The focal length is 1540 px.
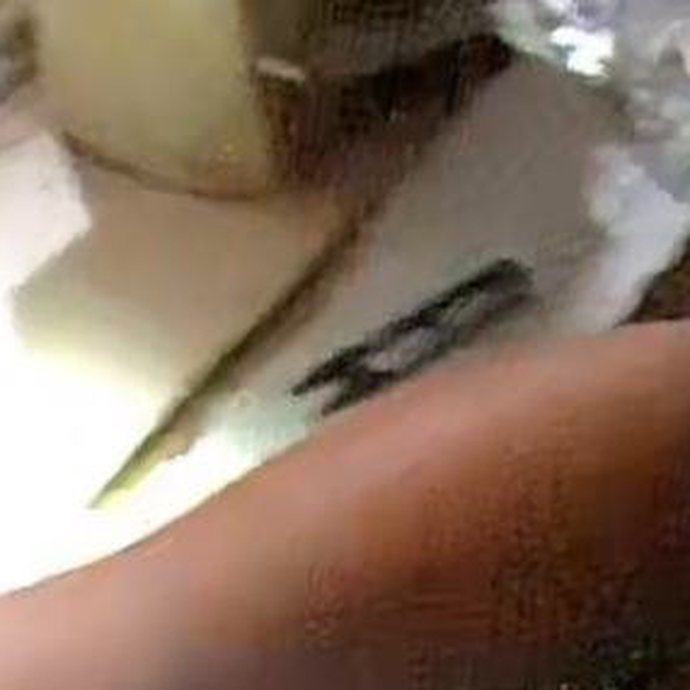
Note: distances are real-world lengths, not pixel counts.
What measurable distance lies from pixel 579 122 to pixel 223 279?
163 mm

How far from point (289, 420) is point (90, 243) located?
12.2 cm

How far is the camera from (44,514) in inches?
22.91

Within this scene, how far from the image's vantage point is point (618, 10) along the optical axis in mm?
705

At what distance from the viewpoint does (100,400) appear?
1.958 ft

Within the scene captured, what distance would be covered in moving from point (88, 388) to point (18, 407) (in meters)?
0.028

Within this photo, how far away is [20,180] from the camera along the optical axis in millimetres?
640

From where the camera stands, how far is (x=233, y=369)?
1.861ft

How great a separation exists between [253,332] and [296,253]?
1.71 inches

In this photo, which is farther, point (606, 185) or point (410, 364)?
point (606, 185)

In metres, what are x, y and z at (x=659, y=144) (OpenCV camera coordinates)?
(0.130, -0.082, 0.655)

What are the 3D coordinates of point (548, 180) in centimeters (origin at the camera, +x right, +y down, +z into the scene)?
(8.2, -6.6, 63.5)

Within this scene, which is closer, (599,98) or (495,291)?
(495,291)

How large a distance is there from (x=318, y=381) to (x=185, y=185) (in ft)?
0.427

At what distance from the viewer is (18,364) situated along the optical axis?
1.918 ft

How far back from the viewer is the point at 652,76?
0.674 metres

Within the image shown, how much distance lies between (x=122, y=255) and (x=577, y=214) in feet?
0.596

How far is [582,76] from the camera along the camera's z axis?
0.677 meters

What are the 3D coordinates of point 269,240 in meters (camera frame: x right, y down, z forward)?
(-0.030, -0.041, 0.617)

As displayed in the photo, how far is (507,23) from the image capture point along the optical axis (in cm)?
70.5

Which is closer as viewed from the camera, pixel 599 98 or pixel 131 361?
pixel 131 361
